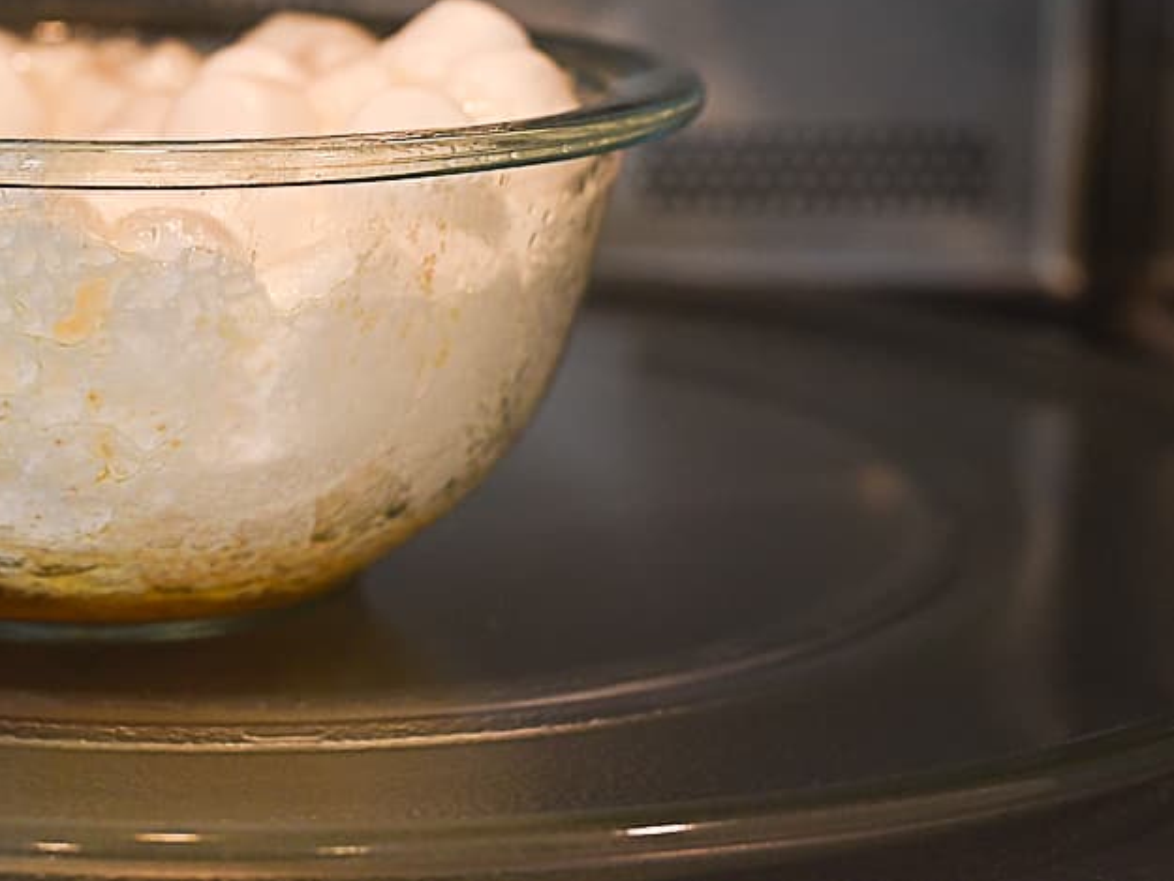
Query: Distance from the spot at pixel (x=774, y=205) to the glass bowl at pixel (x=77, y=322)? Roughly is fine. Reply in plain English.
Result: Around 0.38 m, point to point.
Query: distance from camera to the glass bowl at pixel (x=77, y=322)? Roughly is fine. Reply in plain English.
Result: 0.58 m.
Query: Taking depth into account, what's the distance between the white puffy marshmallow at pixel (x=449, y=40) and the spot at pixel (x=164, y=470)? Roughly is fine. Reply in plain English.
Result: roughly 0.11 m
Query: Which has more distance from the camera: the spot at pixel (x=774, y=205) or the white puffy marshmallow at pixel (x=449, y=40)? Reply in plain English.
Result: The spot at pixel (x=774, y=205) is farther.
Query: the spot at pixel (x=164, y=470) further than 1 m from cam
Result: nope
